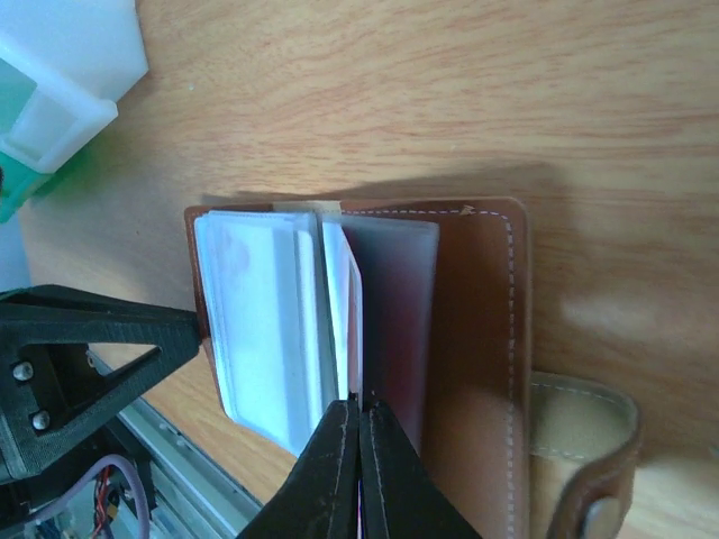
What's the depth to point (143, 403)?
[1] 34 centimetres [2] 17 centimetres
[1]
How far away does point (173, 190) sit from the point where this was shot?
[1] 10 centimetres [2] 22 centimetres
[2]
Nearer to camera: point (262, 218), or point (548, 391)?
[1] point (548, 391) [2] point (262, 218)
[1]
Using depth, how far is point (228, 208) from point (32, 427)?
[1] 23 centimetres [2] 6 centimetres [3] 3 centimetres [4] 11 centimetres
[4]
